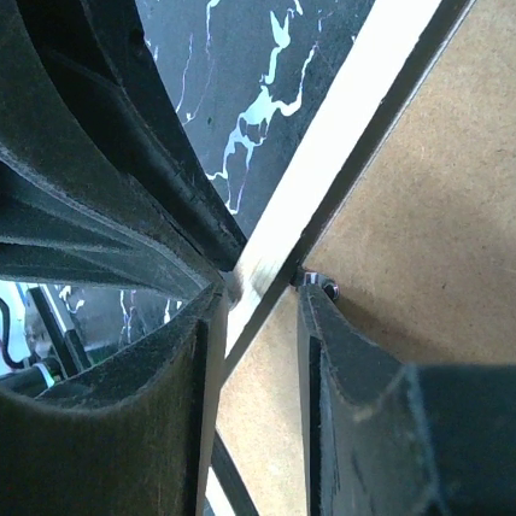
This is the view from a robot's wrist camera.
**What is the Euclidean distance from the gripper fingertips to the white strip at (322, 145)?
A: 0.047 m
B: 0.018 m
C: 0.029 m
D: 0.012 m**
A

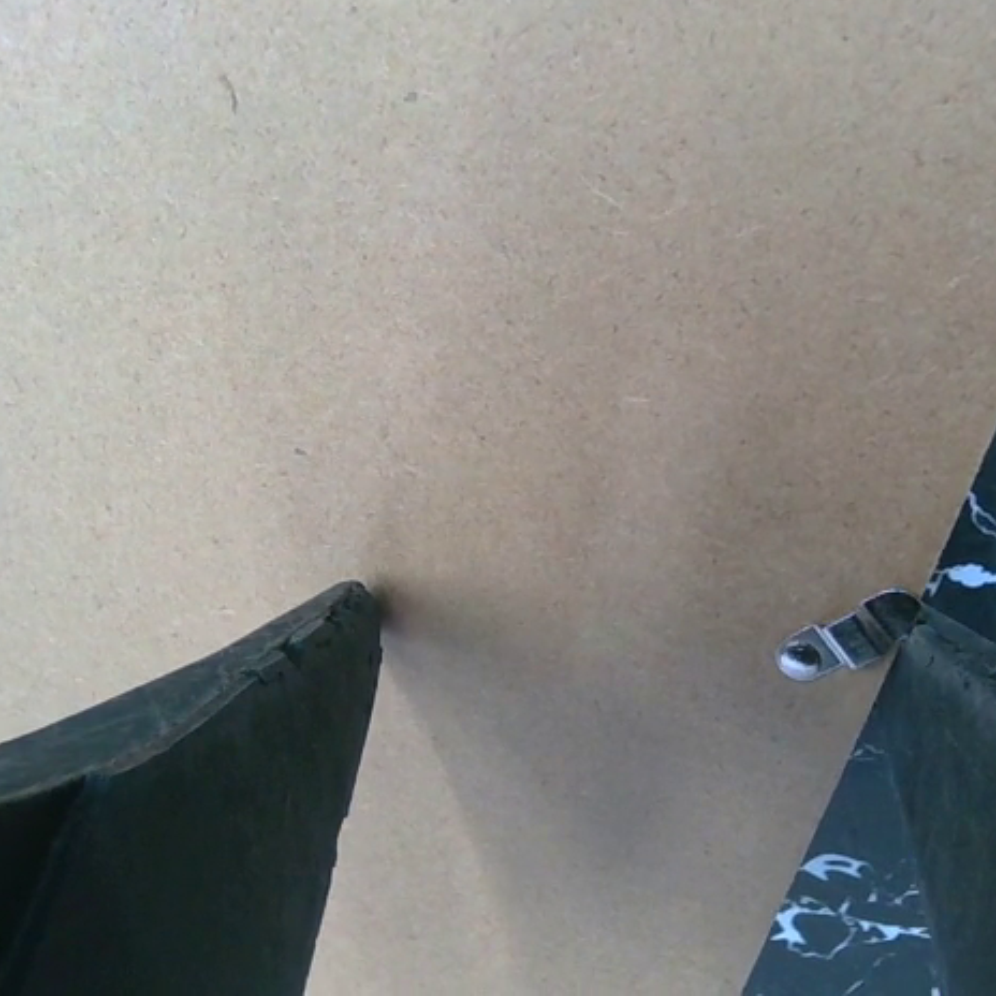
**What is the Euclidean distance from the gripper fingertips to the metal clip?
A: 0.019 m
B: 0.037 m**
B

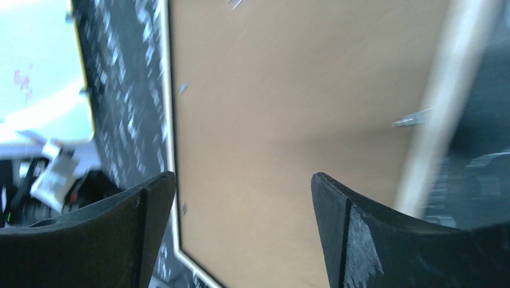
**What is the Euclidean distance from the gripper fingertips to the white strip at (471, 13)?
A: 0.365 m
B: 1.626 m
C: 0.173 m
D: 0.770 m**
C

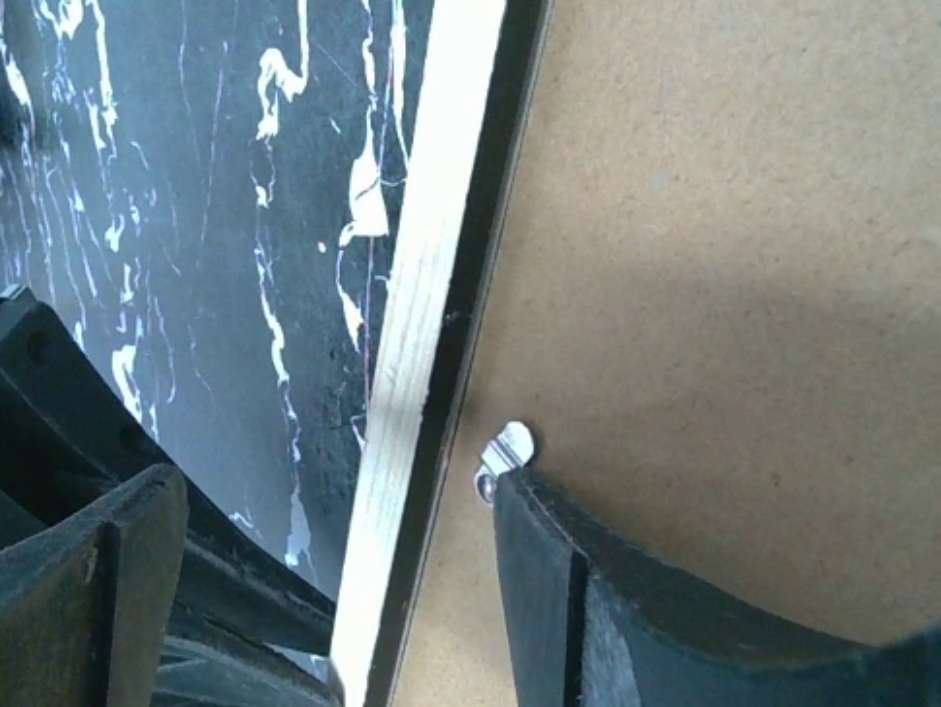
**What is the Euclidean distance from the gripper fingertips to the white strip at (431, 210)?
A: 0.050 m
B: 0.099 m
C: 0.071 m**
A

